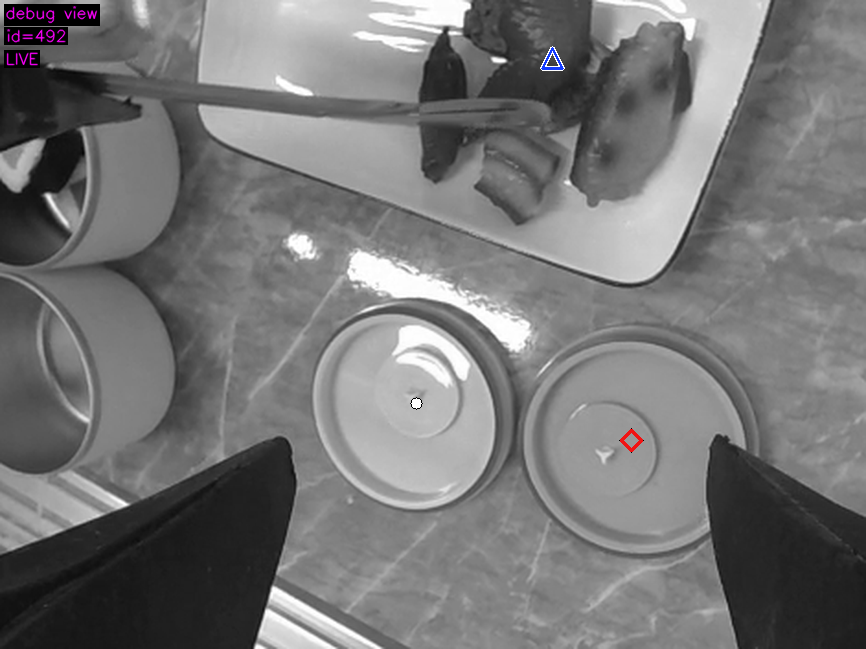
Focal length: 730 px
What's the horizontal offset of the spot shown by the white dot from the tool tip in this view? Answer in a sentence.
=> The horizontal offset in the image from the tool tip to the spot shown by the white dot is 2.0 inches left.
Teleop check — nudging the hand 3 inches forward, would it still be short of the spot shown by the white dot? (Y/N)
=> Y.
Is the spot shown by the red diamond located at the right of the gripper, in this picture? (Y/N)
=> Y.
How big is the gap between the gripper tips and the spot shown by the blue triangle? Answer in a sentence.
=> From the end effector fingertips to the spot shown by the blue triangle it is 8.1 inches.
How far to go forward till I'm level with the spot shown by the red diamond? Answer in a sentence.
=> In the gripper's forward direction, the gap from the tips to the spot shown by the red diamond measures 4.5 inches.
